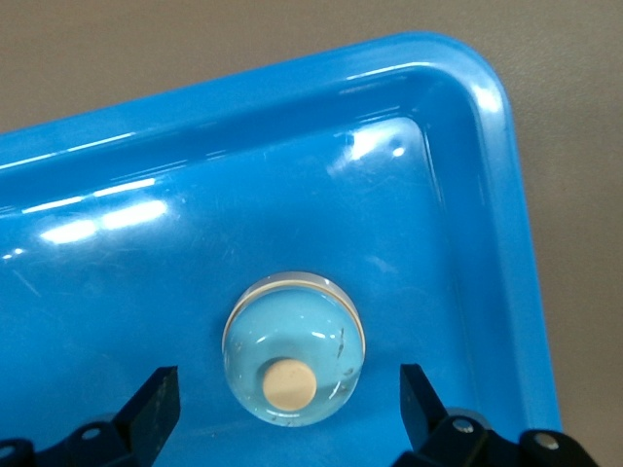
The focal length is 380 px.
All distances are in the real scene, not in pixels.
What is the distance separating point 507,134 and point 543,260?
2.91 inches

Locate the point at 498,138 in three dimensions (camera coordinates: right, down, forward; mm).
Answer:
(68, -36, 138)

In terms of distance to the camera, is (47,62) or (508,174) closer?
(508,174)

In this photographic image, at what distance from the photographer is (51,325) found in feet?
0.59

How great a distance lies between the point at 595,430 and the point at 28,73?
0.32 metres

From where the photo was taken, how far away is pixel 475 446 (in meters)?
0.10

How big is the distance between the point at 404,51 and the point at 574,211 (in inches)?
4.47

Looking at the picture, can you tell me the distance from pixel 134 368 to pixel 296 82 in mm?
153

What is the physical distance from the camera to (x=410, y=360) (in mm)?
182

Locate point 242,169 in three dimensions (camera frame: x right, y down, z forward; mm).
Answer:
(-32, -29, 169)

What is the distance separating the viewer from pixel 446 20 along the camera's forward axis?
0.533 ft

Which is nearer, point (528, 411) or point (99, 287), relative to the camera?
point (528, 411)

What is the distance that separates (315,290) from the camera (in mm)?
160

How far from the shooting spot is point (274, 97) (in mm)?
135

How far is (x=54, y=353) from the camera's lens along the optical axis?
18.1cm

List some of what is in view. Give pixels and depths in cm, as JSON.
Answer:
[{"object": "pale blue bell", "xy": [293, 348], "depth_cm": 14.3}]

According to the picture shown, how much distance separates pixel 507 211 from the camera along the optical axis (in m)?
0.14

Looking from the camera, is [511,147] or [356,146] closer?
[511,147]
